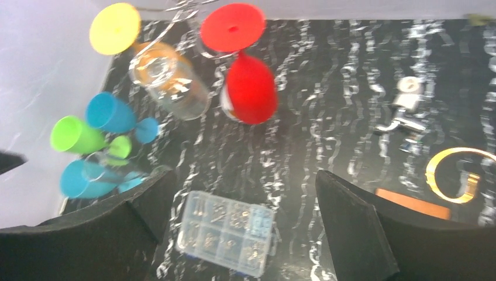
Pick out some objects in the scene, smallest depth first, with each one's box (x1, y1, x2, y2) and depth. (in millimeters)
- yellow ring: [425, 147, 496, 204]; 467 mm
- clear plastic organizer box: [175, 191, 274, 277]; 538 mm

